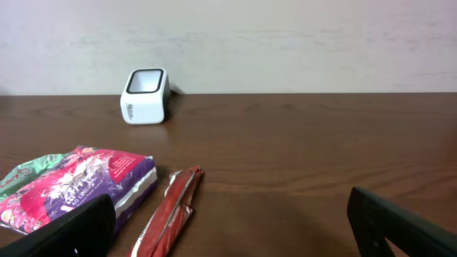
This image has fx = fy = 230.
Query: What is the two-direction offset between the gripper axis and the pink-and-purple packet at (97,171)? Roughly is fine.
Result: Aligning the claw with the pink-and-purple packet at (97,171) in gripper coordinates takes 156 mm to the left and 92 mm down.
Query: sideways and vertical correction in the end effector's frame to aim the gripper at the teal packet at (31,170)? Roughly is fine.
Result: The sideways and vertical offset from the gripper's axis to the teal packet at (31,170) is 260 mm to the left and 106 mm down.
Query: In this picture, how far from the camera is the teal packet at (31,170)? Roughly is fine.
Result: The camera is 304 mm from the teal packet at (31,170).
